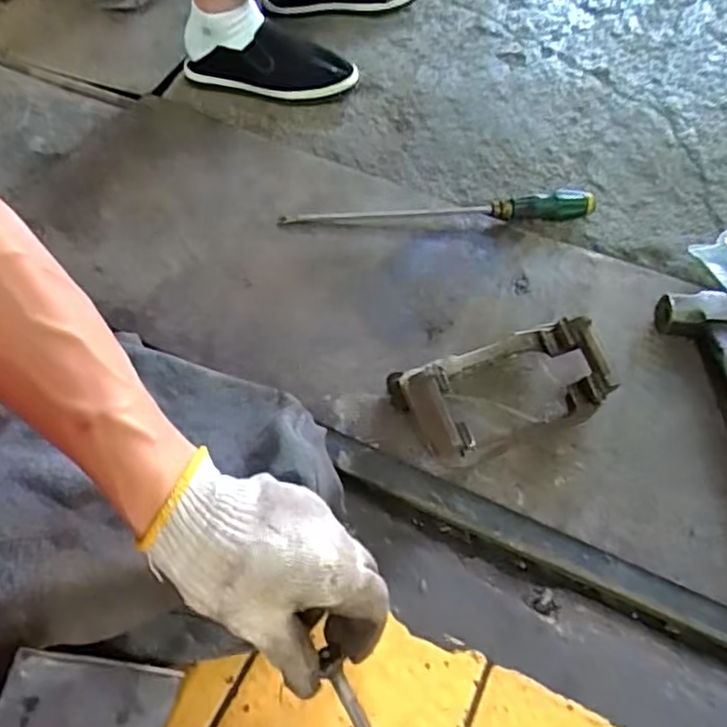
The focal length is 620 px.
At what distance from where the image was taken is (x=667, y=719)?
42.9 centimetres

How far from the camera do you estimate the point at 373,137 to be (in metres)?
0.868

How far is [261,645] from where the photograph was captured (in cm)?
36.4

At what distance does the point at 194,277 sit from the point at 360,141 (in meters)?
0.330

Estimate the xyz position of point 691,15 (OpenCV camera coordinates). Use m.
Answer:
(0.550, -0.583, 1.031)

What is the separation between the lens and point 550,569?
1.726 ft

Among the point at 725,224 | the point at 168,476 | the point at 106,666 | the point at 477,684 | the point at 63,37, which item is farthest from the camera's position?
the point at 63,37

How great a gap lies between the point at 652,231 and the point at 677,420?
28.1cm

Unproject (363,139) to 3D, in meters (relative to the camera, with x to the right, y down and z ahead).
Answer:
(0.001, -0.317, 0.870)

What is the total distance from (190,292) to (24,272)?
37.6 cm

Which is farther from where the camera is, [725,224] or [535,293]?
[725,224]

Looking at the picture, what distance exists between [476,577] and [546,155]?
0.583 m

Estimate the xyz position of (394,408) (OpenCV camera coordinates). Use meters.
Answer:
(0.030, 0.044, 0.601)

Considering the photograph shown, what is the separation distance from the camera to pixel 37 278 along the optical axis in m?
0.320

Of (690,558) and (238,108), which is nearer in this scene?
(690,558)

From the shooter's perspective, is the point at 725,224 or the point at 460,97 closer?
the point at 725,224

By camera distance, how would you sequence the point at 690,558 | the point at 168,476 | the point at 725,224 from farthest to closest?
the point at 725,224
the point at 690,558
the point at 168,476

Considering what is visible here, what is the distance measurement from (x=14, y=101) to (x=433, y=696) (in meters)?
0.920

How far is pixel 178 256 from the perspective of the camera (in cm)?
71.0

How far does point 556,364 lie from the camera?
0.623 m

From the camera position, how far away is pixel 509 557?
21.53 inches

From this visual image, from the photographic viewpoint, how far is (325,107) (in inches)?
35.31

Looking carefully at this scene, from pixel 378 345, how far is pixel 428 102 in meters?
0.445
